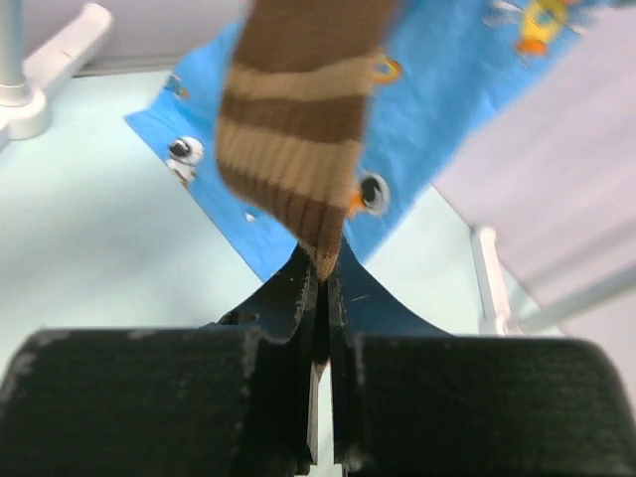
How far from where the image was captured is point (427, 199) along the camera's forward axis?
25.17 inches

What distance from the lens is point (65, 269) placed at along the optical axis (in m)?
0.295

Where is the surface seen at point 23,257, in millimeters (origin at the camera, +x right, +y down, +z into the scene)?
(-223, 55, 285)

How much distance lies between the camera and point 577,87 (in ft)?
1.612

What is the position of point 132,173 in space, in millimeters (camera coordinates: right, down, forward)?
(-177, -15, 369)

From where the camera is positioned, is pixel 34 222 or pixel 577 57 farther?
pixel 577 57

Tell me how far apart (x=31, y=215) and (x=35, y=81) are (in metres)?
0.128

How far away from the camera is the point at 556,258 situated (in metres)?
0.568

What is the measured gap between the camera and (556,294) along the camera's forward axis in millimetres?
579

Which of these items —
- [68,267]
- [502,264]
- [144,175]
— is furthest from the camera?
[502,264]

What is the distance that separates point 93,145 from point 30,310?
6.39 inches

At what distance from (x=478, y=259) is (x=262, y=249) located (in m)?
0.371

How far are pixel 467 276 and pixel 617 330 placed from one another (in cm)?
23.7

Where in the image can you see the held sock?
[298,139]

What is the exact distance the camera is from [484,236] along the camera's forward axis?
610 mm

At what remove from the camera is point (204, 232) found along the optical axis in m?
0.371

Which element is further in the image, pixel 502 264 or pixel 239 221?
pixel 502 264

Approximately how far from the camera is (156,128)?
0.411m
